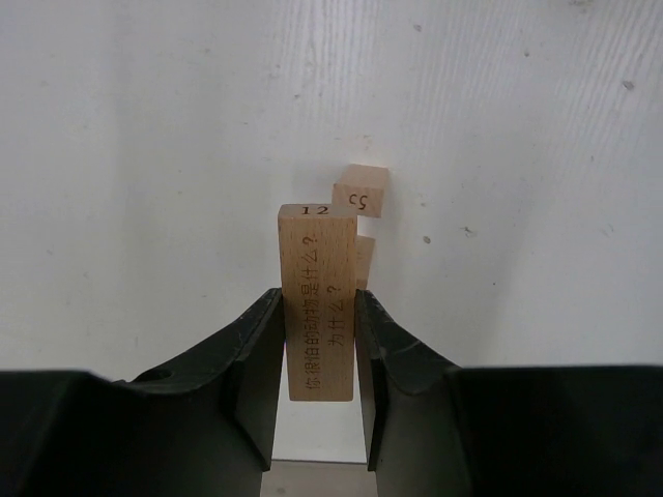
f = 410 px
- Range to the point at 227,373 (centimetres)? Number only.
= 7.6
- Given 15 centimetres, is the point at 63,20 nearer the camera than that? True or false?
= False.
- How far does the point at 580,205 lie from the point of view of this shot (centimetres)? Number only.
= 25.3
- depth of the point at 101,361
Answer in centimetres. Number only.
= 35.0
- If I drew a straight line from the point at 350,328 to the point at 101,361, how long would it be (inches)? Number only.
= 12.0
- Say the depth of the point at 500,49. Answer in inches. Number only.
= 9.1
